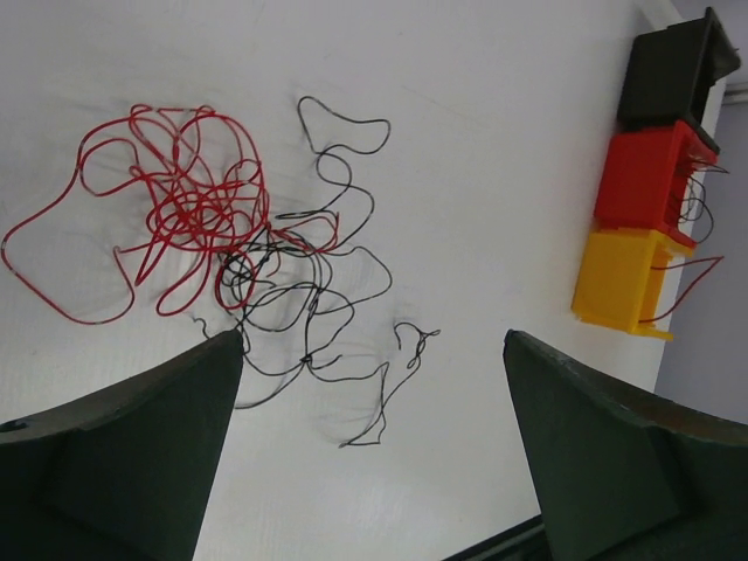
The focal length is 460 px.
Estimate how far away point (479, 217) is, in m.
0.425
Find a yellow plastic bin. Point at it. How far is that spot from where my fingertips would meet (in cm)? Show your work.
Where the fingertips would meet: at (372, 340), depth ≈ 14.9 cm
Yellow plastic bin: at (620, 286), depth ≈ 52.2 cm
Ahead = object depth - fingertip depth = 52.2 - 14.9 = 37.3 cm
Right of the fingertips ≈ 28.0 cm
Down from the fingertips ≈ -1.8 cm
Straight-line distance = √(ahead² + right² + down²) = √(37.3² + 28.0² + (-1.8)²) = 46.7 cm
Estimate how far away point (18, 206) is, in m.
0.214
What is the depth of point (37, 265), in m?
0.223
